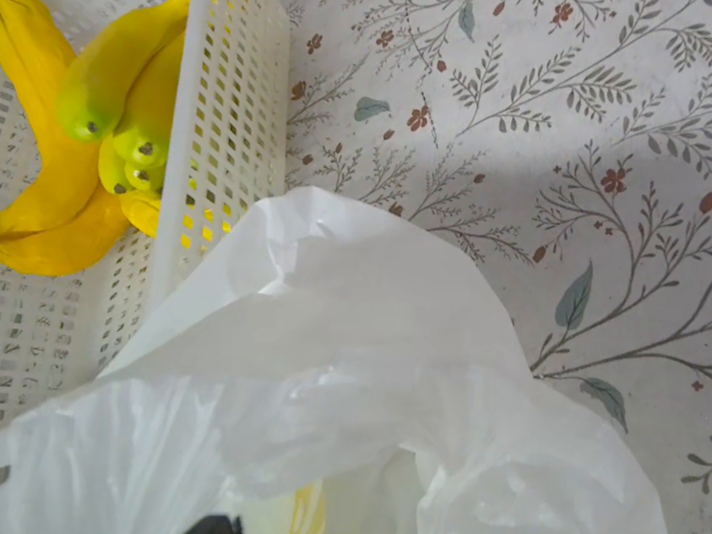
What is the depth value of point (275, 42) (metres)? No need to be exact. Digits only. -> 0.45
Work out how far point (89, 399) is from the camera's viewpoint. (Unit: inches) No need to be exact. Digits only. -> 6
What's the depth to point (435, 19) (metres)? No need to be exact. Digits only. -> 0.38
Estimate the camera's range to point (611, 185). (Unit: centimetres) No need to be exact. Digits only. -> 26
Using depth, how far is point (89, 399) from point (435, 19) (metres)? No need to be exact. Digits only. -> 0.31
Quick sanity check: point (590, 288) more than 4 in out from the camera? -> Yes
